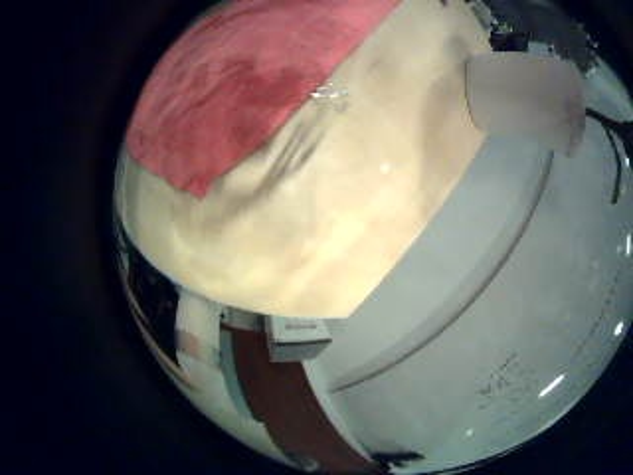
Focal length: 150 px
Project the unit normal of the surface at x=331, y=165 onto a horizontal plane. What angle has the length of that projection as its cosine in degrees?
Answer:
90°.
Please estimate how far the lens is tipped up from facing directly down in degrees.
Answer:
38°.
